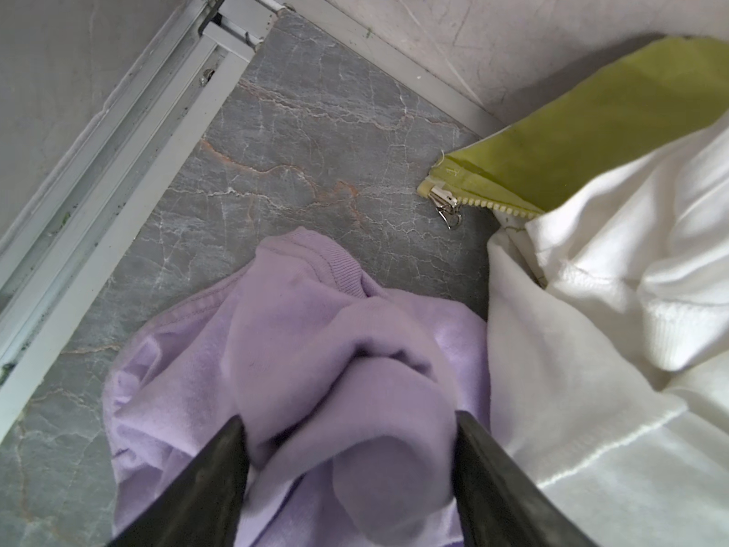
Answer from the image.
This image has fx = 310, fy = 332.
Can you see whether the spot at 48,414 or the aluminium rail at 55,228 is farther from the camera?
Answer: the aluminium rail at 55,228
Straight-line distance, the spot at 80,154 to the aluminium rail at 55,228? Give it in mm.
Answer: 48mm
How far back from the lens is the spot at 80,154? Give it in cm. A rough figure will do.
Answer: 19cm
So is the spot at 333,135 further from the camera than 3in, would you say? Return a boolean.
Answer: true
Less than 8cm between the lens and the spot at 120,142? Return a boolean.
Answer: false
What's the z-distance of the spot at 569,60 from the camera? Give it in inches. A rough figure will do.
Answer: 7in
